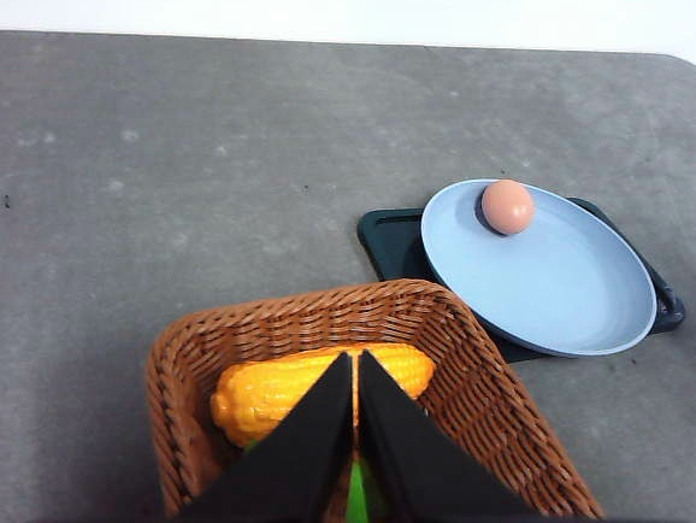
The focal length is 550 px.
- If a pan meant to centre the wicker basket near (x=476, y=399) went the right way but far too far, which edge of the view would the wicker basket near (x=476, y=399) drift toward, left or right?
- Left.
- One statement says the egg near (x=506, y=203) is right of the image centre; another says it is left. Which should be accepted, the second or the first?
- The first.
